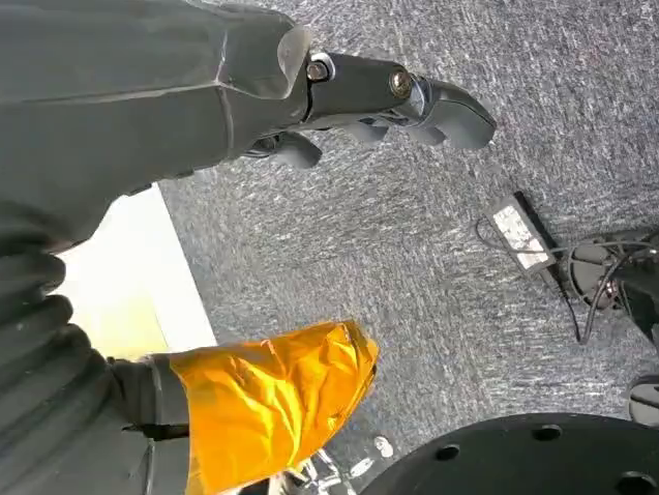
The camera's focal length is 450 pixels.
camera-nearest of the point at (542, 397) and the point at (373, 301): the point at (542, 397)
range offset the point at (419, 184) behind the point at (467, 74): 9.6 cm
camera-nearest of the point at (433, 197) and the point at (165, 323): the point at (433, 197)
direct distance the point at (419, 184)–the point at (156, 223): 85.7 cm
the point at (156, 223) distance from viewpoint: 128.6 cm
